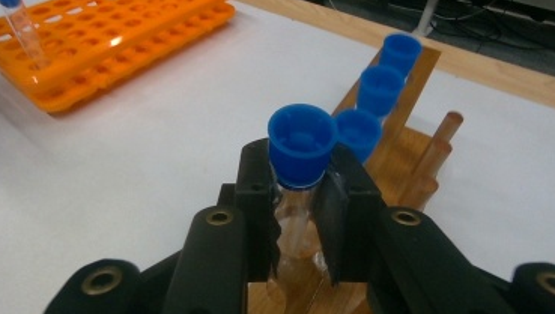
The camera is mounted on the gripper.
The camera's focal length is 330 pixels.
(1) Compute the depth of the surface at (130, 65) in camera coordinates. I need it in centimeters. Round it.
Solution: ~30 cm
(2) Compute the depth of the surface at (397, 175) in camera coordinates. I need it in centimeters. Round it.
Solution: ~24 cm
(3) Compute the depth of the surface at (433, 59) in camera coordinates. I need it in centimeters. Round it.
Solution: ~21 cm
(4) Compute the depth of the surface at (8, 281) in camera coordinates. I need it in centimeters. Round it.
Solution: ~19 cm
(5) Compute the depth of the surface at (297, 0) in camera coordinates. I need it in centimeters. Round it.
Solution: ~49 cm
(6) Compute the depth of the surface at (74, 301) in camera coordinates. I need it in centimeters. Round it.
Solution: ~5 cm
